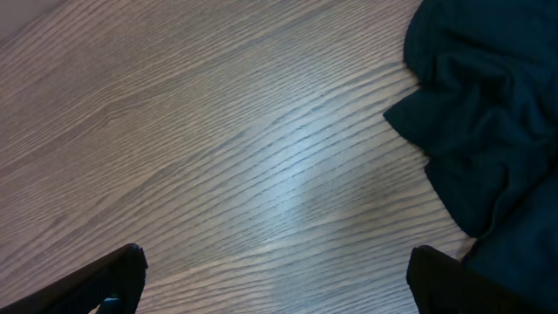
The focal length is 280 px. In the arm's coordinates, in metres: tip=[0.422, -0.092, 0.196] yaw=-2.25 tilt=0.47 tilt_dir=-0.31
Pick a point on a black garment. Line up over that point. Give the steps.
Black garment: at (477, 117)
Spot straight below the gripper: (312, 190)
Offset right in the image ≈ 0.143 m
Offset up in the image ≈ 0.071 m
Image right, in the arm's axes = (cos(yaw), sin(yaw)) = (cos(-2.25), sin(-2.25)) = (-0.628, -0.778)
Image up, in the arm's axes = (-sin(yaw), cos(yaw)) = (0.778, -0.628)
Move = offset right × image right + offset up × image up = 0.143 × (-0.628, -0.778) + 0.071 × (0.778, -0.628) = (-0.035, -0.156) m
Goal = tip + move = (0.422, -0.092) + (-0.035, -0.156) = (0.387, -0.248) m
Length of the move = √((-0.035)² + (-0.156)²) = 0.160 m
Lined up before the move (within 0.02 m)? 0.160 ≥ 0.02, so no
